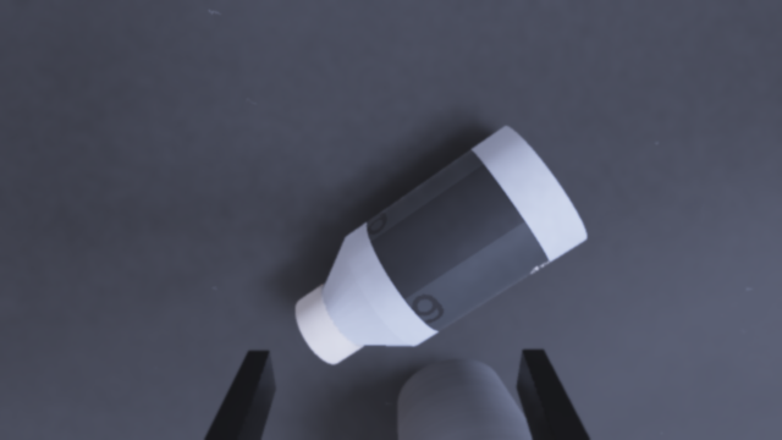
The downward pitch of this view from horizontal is 62 degrees.
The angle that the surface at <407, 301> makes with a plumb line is 76 degrees.
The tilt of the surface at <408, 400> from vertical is 8 degrees.
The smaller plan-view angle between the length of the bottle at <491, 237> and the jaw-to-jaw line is 35 degrees.
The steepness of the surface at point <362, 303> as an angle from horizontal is 43 degrees.
